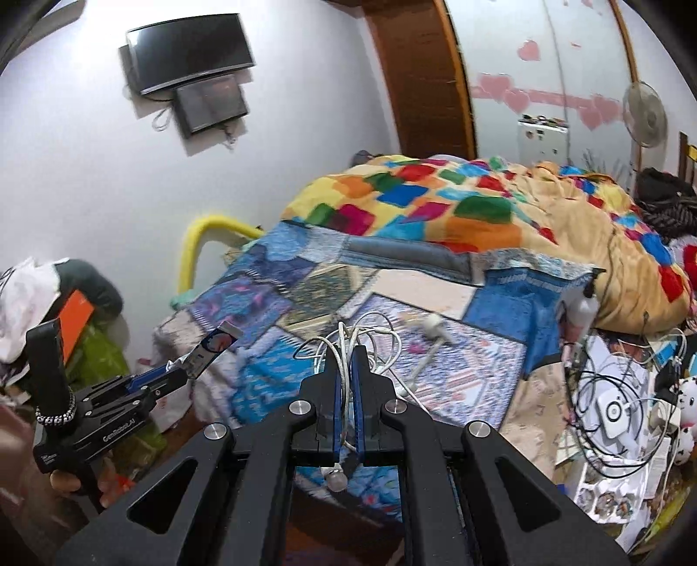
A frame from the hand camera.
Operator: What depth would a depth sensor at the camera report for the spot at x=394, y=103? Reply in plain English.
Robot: The distance between the lens and the spot at x=394, y=103 is 236.0 centimeters.
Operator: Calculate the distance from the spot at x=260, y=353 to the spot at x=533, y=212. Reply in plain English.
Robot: The real-world distance between the spot at x=260, y=353 and the spot at x=533, y=212 is approximately 84.9 centimeters.
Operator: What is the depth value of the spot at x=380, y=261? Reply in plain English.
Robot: The scene depth at the spot at x=380, y=261 is 71.5 centimeters.
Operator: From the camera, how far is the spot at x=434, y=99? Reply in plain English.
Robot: The spot at x=434, y=99 has a depth from the camera of 210.0 centimeters.
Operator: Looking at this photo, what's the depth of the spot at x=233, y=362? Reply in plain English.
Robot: The distance between the lens and the spot at x=233, y=362 is 50.0 centimeters.
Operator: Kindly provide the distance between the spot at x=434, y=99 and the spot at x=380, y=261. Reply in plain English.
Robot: The distance separating the spot at x=434, y=99 and the spot at x=380, y=261 is roughly 245.3 centimeters.
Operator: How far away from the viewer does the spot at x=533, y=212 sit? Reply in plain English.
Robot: The spot at x=533, y=212 appears at a camera distance of 64.8 centimeters.
